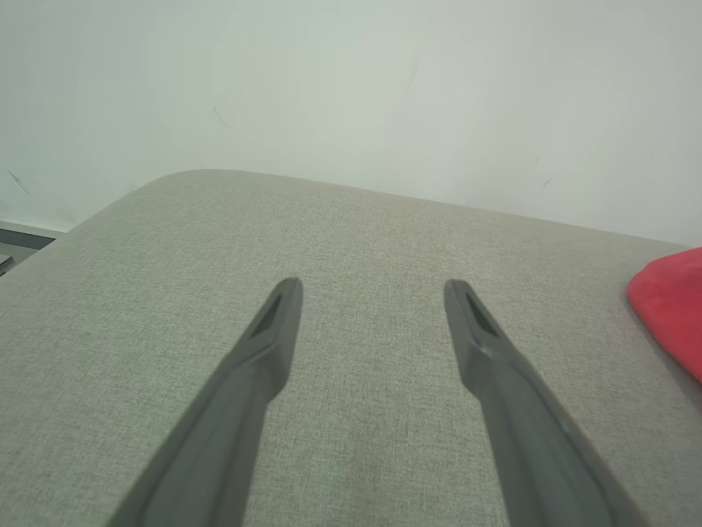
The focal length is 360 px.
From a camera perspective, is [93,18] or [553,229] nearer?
[553,229]

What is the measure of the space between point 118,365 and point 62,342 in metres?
0.047

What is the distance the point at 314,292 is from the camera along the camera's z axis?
0.876 ft

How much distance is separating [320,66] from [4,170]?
2.237 feet

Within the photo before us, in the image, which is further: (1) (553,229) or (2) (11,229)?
(2) (11,229)

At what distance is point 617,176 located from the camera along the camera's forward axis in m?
0.583

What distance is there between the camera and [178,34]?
0.554 meters

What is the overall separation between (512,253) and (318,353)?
22.6cm

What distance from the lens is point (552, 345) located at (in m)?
0.243

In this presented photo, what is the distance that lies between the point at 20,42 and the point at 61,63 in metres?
0.075

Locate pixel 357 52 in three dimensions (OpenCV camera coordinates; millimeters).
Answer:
(10, -320, 541)

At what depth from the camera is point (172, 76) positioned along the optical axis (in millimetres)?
585

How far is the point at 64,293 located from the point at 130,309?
5.9 centimetres

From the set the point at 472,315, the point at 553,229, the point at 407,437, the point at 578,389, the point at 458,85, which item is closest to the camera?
the point at 472,315

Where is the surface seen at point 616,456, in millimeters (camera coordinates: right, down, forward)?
(149, 108, 185)

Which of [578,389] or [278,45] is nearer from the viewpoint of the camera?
[578,389]

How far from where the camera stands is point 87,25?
0.560m

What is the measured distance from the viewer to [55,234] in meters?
0.746

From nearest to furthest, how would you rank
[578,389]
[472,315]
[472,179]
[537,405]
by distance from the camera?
1. [537,405]
2. [472,315]
3. [578,389]
4. [472,179]

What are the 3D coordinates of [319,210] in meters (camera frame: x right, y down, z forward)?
(-0.033, -0.057, 0.382)

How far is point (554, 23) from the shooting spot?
0.494 metres

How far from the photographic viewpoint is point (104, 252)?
0.987 ft

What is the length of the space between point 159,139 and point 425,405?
2.157 ft
